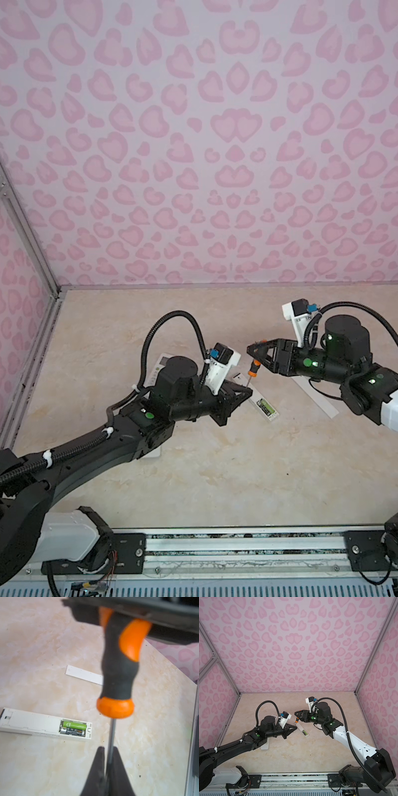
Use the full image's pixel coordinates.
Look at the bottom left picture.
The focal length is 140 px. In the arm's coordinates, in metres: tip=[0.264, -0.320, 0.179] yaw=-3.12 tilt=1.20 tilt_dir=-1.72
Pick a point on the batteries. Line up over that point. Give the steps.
Batteries: at (73, 726)
Spot straight below the gripper: (60, 781)
Offset right in the picture ≈ 0.004 m
Offset up in the picture ≈ 0.074 m
Picture right, in the arm's axes = (cos(yaw), sin(yaw)) = (cos(-3.12), sin(-3.12)) = (-1.000, -0.022)
Picture up, in the arm's axes = (-sin(yaw), cos(yaw)) = (0.022, -1.000)
Move = offset right × picture right + offset up × picture up = 0.004 × (-1.000, -0.022) + 0.074 × (0.022, -1.000) = (-0.002, -0.074) m
Target = tip + move = (0.264, -0.320) + (-0.002, -0.074) = (0.262, -0.394) m
Distance to move = √((-0.002)² + (-0.074)²) = 0.074 m
Lined up before the move (within 0.02 m)? 0.074 ≥ 0.02, so no
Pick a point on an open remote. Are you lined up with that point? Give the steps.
Open remote: at (35, 724)
Spot straight below the gripper: (60, 781)
Offset right in the picture ≈ -0.060 m
Offset up in the picture ≈ 0.068 m
Picture right, in the arm's axes = (cos(yaw), sin(yaw)) = (cos(-3.12), sin(-3.12)) = (-1.000, -0.022)
Picture up, in the arm's axes = (-sin(yaw), cos(yaw)) = (0.022, -1.000)
Move = offset right × picture right + offset up × picture up = -0.060 × (-1.000, -0.022) + 0.068 × (0.022, -1.000) = (0.061, -0.067) m
Target = tip + move = (0.264, -0.320) + (0.061, -0.067) = (0.325, -0.387) m
Distance to move = √(0.061² + (-0.067)²) = 0.091 m
Lined up (within 0.02 m)? 0.091 ≥ 0.02, so no
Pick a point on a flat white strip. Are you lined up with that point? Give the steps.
Flat white strip: at (83, 674)
Spot straight below the gripper: (60, 781)
Offset right in the picture ≈ 0.014 m
Offset up in the picture ≈ 0.208 m
Picture right, in the arm's axes = (cos(yaw), sin(yaw)) = (cos(-3.12), sin(-3.12)) = (-1.000, -0.022)
Picture up, in the arm's axes = (-sin(yaw), cos(yaw)) = (0.022, -1.000)
Move = offset right × picture right + offset up × picture up = 0.014 × (-1.000, -0.022) + 0.208 × (0.022, -1.000) = (-0.009, -0.208) m
Target = tip + move = (0.264, -0.320) + (-0.009, -0.208) = (0.255, -0.528) m
Distance to move = √((-0.009)² + (-0.208)²) = 0.208 m
Lined up (within 0.02 m)? 0.208 ≥ 0.02, so no
